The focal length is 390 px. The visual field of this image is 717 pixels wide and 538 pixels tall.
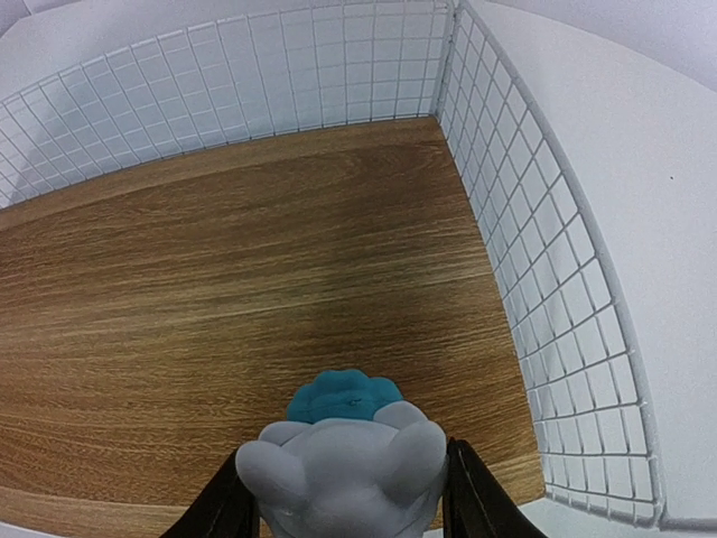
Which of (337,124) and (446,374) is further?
(337,124)

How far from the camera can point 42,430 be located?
0.129 m

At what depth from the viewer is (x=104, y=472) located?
0.408 feet

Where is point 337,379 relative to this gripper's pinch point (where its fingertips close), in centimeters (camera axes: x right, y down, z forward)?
(-0.3, -2.2, 0.9)

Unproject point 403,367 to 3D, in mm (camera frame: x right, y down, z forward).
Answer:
(20, 37, 143)

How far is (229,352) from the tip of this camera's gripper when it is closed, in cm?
7.4

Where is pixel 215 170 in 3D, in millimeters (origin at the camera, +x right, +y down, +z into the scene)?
(-69, -50, 183)

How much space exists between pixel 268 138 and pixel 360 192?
0.198 feet

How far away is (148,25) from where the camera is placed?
0.274 m

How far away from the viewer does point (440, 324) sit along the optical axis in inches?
5.88

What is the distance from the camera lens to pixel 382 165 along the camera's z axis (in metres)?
0.181

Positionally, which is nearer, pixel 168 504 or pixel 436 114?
pixel 168 504

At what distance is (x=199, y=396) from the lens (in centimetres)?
13.9

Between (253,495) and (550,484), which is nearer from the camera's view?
(253,495)

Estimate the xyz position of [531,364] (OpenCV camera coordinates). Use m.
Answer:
(0.071, 0.037, 0.137)

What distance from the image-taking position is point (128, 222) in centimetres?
17.3

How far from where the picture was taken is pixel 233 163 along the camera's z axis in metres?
0.185

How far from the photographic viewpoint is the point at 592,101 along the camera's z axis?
221mm

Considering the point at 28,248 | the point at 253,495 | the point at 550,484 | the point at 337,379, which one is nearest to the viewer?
the point at 253,495

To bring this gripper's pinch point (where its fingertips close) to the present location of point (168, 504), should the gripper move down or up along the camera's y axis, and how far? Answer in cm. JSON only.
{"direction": "down", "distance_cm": 4.0}

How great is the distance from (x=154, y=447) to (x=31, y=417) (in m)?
0.074

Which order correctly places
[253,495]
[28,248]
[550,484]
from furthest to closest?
[28,248] → [550,484] → [253,495]

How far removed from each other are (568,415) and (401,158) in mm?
143

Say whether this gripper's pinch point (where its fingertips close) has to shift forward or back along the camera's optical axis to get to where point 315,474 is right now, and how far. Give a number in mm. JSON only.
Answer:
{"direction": "back", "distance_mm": 22}

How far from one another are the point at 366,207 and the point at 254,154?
6.6 cm

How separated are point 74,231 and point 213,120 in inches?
3.84

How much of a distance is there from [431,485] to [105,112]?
0.204 meters
